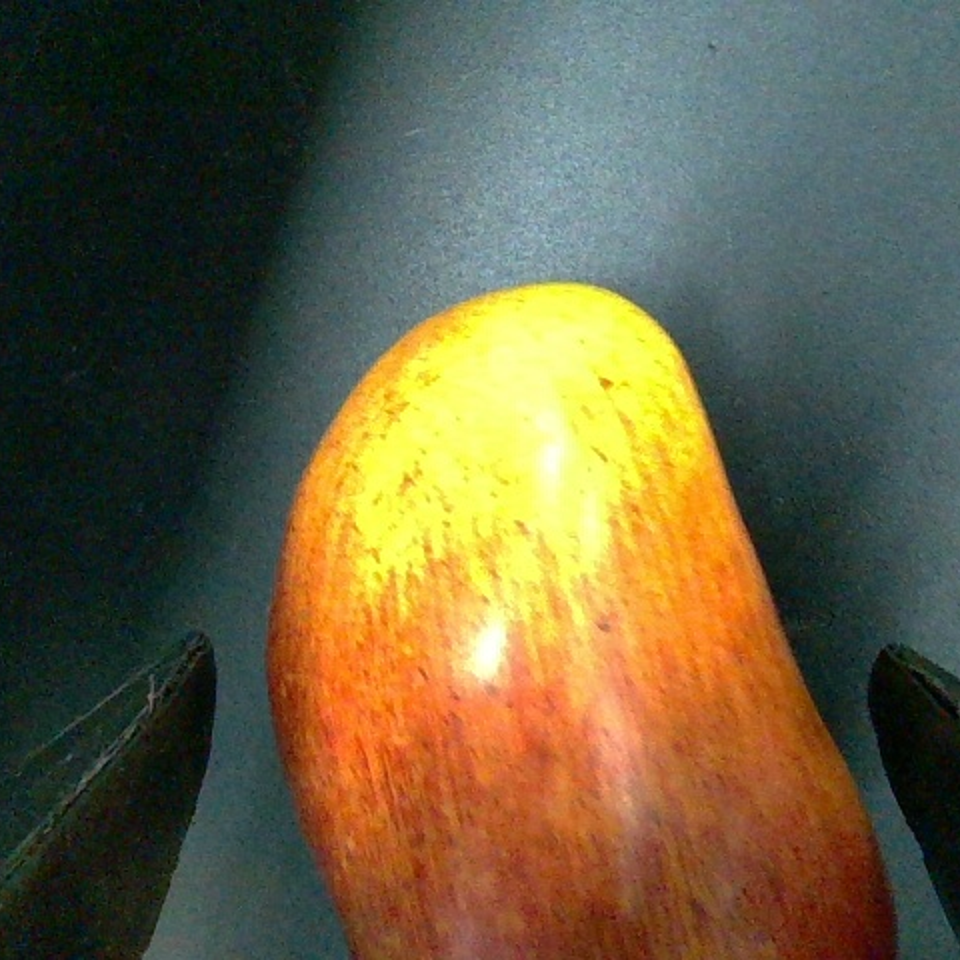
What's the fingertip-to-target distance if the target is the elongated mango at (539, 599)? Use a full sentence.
From the fingertips, the distance to the elongated mango at (539, 599) comes to 3.2 centimeters.
